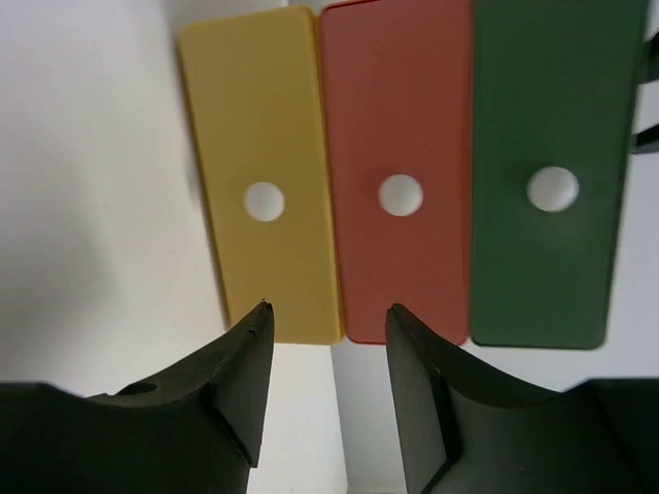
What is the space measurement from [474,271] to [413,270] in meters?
0.033

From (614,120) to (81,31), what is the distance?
0.227 m

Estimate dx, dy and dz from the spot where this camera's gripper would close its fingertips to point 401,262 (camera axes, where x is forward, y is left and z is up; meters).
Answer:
(0.077, -0.038, 0.016)

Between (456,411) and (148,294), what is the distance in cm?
15.5

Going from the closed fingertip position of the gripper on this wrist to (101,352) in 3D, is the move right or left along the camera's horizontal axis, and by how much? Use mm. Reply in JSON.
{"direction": "left", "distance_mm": 87}

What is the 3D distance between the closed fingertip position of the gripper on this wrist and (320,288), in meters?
0.090

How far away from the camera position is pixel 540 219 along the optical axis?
0.206 meters

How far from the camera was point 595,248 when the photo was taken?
0.678ft

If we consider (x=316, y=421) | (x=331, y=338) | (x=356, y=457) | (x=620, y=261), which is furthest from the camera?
(x=356, y=457)

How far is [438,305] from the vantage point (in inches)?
9.10

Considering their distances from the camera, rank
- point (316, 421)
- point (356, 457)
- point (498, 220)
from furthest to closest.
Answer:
point (356, 457) → point (316, 421) → point (498, 220)

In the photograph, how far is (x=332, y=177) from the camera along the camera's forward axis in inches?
8.62

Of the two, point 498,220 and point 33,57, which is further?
point 498,220

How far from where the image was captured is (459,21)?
0.603ft

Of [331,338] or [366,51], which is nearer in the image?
[366,51]

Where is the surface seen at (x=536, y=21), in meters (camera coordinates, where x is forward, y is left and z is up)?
(0.179, -0.089, 0.103)

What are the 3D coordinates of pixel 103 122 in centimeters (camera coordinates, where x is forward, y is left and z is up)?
(15.6, 9.1, 5.0)

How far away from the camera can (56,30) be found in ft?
0.444

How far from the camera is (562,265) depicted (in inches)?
8.36

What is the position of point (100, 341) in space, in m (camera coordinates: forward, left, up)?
(0.152, 0.089, -0.034)

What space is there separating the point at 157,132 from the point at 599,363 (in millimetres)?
656

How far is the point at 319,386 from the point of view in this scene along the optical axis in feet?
1.660

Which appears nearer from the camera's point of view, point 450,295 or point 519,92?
point 519,92

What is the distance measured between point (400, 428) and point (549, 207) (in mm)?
138

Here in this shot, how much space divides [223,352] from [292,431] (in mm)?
330

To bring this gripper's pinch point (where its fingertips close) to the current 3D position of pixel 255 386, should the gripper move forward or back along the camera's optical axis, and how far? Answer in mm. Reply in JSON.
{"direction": "back", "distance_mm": 38}

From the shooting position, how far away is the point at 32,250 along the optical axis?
0.125 m
